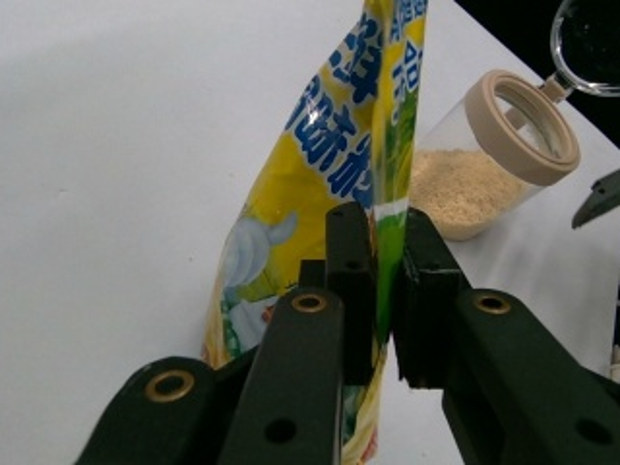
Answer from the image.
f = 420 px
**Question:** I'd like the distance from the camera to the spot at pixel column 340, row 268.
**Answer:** I'd estimate 8.0 centimetres.

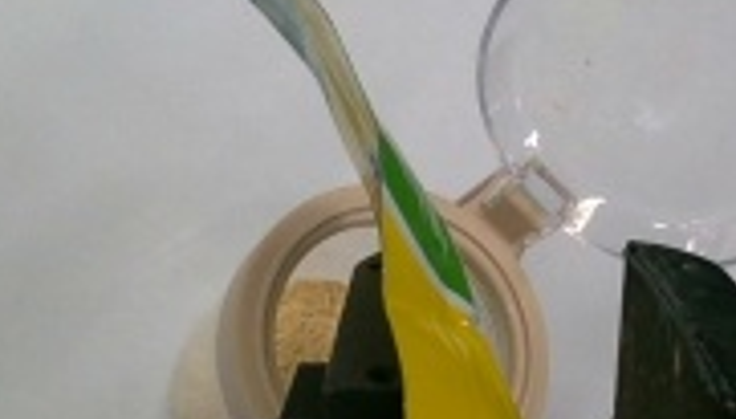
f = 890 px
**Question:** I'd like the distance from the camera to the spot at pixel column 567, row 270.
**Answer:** I'd estimate 33.6 centimetres.

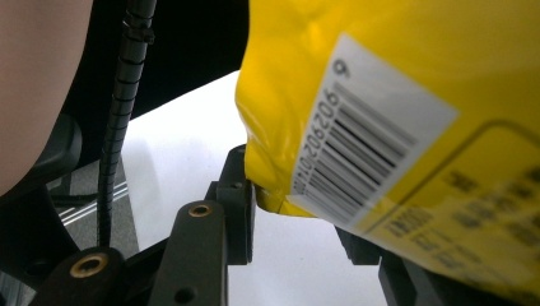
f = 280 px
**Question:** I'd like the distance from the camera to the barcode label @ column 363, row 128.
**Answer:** I'd estimate 5.0 centimetres.

